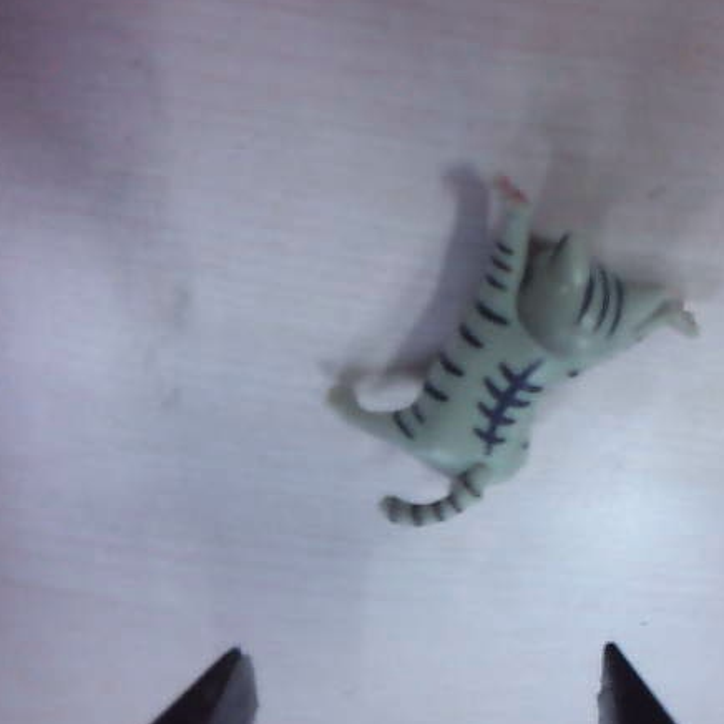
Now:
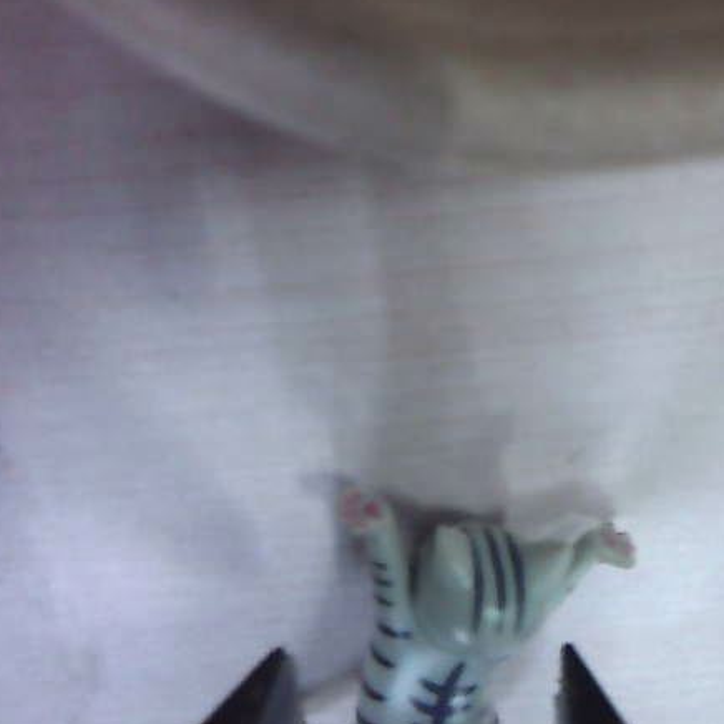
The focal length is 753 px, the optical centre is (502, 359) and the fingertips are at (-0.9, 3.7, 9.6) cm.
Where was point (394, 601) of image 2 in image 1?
[505, 286]
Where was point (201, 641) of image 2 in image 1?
[289, 302]
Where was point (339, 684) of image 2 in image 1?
[400, 376]
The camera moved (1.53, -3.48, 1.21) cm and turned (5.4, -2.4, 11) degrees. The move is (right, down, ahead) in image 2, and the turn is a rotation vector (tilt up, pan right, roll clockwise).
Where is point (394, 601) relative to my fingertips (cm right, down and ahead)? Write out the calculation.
Same point in image 1: (505, 286)
Lens distortion: small
With the camera's turn undone = (505, 286) rotated by (-5.4, 2.4, -11) degrees = (529, 354)
Shift in y = 354 − 601 = -247 px
Pixels from centre = 354 − 359 = -5 px
Depth = (focal length × move down − pixels from centre × move ahead) / shift = (753 × (-3.48) − (-5) × 1.21) / (-247) = (-2620.44 − (-6.05)) / (-247) = -2614.39 / (-247) = 10.6 cm
Right of the camera = (x − centre x) × depth / focal length = (394 − 502) × 10.6 / 753 = -1.5 cm
Down from the camera = (y − centre y) × depth / focal length = (601 − 359) × 10.6 / 753 = 3.4 cm
From the fingertips = (right, down, depth) − fingertips = (-1.5, 3.4, 10.6) − (-0.9, 3.7, 9.6) = (-0.6, -0.3, 1.0) cm
Between the fingers? maybe
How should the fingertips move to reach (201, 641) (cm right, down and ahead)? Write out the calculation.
Same point in image 1: (289, 302)
Lens distortion: small
With the camera's turn undone = (289, 302) rotated by (-5.4, 2.4, -11) degrees = (322, 411)
Shift in y = 411 − 641 = -230 px
Pixels from centre = 411 − 359 = 52 px
Depth = (focal length × move down − pixels from centre × move ahead) / shift = (753 × (-3.48) − 52 × 1.21) / (-230) = (-2620.44 − 62.92) / (-230) = -2683.36 / (-230) = 11.7 cm
Right of the camera = (x − centre x) × depth / focal length = (201 − 502) × 11.7 / 753 = -4.7 cm
Down from the camera = (y − centre y) × depth / focal length = (641 − 359) × 11.7 / 753 = 4.4 cm
From the fingertips = (right, down, depth) − fingertips = (-4.7, 4.4, 11.7) − (-0.9, 3.7, 9.6) = (-3.8, 0.7, 2.1) cm
Between the fingers? maybe
